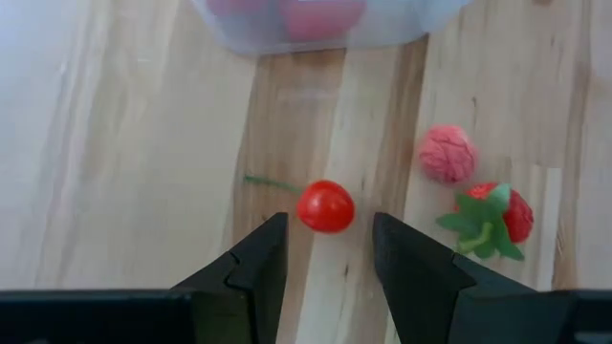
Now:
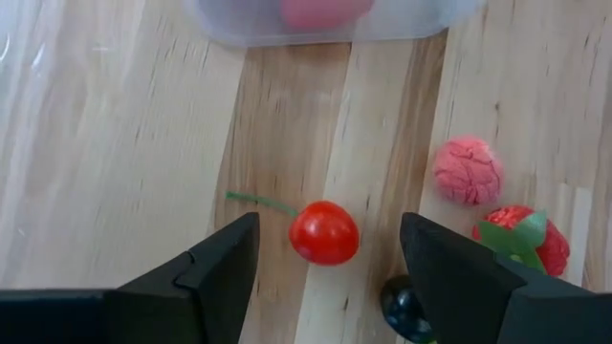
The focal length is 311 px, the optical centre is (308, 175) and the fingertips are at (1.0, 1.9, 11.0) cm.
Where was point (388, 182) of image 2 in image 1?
[380, 166]
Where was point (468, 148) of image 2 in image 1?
[446, 134]
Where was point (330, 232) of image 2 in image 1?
[330, 206]
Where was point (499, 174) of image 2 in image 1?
[473, 154]
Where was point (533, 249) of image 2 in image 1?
[500, 217]
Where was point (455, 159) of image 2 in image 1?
[435, 143]
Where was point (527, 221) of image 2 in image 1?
[495, 191]
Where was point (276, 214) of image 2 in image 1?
[285, 194]
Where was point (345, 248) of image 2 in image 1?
[343, 219]
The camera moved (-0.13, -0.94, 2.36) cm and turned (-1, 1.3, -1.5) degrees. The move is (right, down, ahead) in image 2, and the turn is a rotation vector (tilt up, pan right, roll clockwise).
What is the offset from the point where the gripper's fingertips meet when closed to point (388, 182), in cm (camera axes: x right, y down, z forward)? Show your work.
Same point in image 1: (380, 166)
Lens distortion: small
Without the rotation = (380, 166) rotated by (1, -1.3, 1.5) degrees = (373, 162)
Shift in y = 162 - 182 = -20 px
Pixels from centre = 162 - 175 = -13 px
Depth = (focal length * move down - pixels from centre * move ahead) / shift = (311 * (-0.94) - (-13) * 2.36) / (-20) = (-292.34 - (-30.68)) / (-20) = -261.66 / (-20) = 13.1 cm
Right of the camera = (x - centre x) * depth / focal length = (388 - 308) * 13.1 / 311 = 3.4 cm
Down from the camera = (y - centre y) * depth / focal length = (182 - 175) * 13.1 / 311 = 0.3 cm
From the fingertips = (right, down, depth) - fingertips = (3.4, 0.3, 13.1) - (1.0, 1.9, 11.0) = (2.4, -1.6, 2.1) cm
Between the fingers? no
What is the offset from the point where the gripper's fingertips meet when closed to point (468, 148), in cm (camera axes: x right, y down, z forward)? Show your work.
Same point in image 1: (446, 134)
Lens distortion: small
Without the rotation = (446, 134) rotated by (1, -1.3, 1.5) degrees = (439, 132)
Shift in x = 439 - 468 = -29 px
Pixels from centre = 439 - 308 = 131 px
Depth = (focal length * move right - pixels from centre * move ahead) / shift = (311 * (-0.13) - 131 * 2.36) / (-29) = (-40.43 - 309.16) / (-29) = -349.59 / (-29) = 12.1 cm
Right of the camera = (x - centre x) * depth / focal length = (468 - 308) * 12.1 / 311 = 6.2 cm
Down from the camera = (y - centre y) * depth / focal length = (148 - 175) * 12.1 / 311 = -1.1 cm
From the fingertips = (right, down, depth) - fingertips = (6.2, -1.1, 12.1) - (1.0, 1.9, 11.0) = (5.2, -3.0, 1.1) cm
Between the fingers? no
